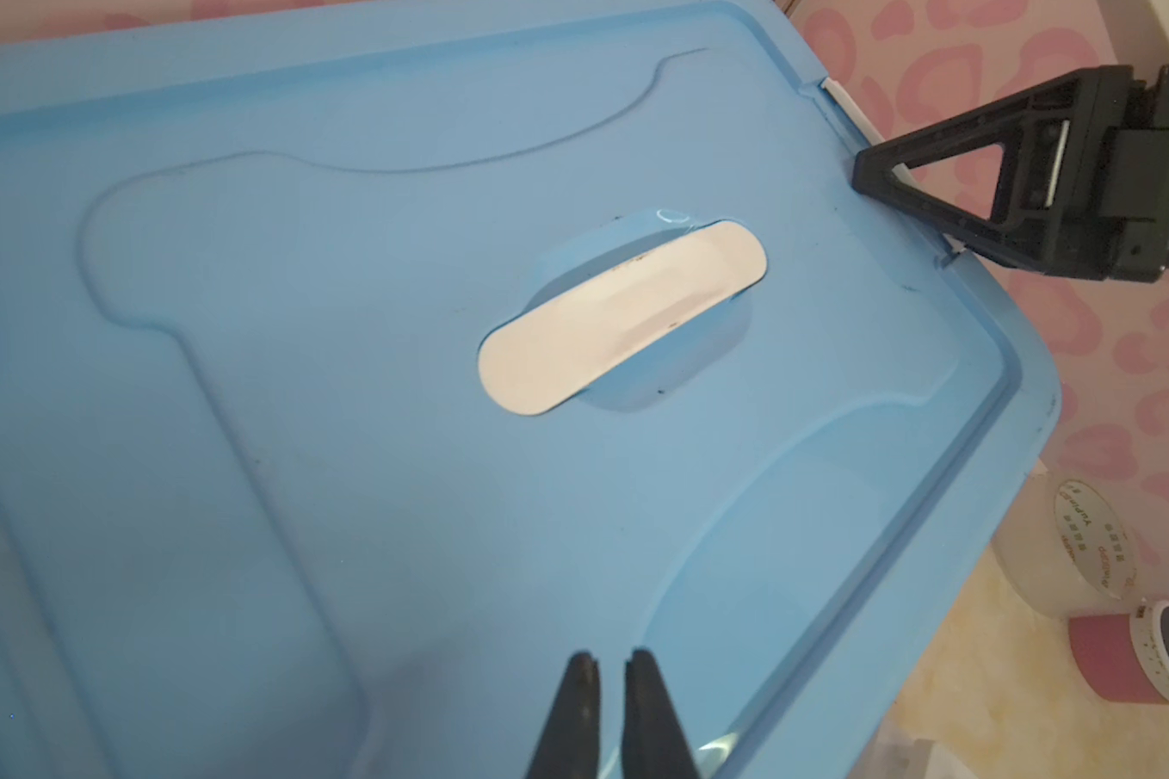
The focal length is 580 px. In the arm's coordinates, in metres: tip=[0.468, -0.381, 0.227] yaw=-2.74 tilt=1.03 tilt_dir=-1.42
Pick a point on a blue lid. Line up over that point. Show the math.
Blue lid: pixel (231, 578)
Going straight down, the gripper lands at: (541, 692)
Gap right in the picture ≈ -0.062 m
Gap up in the picture ≈ 0.018 m
Picture right, in the arm's axes = (cos(yaw), sin(yaw)) = (cos(-2.74), sin(-2.74)) = (-0.920, -0.391)
Picture up, in the arm's axes = (-sin(yaw), cos(yaw)) = (0.391, -0.920)
Move = gap right · picture right + gap up · picture up = -0.062 · (-0.920, -0.391) + 0.018 · (0.391, -0.920) = (0.064, 0.008) m
Target = tip + move = (0.468, -0.381) + (0.064, 0.008) = (0.532, -0.373) m
Distance to move = √(0.064² + 0.008²) = 0.064 m
Lined up to begin with (within 0.02 m)? 0.064 ≥ 0.02, so no
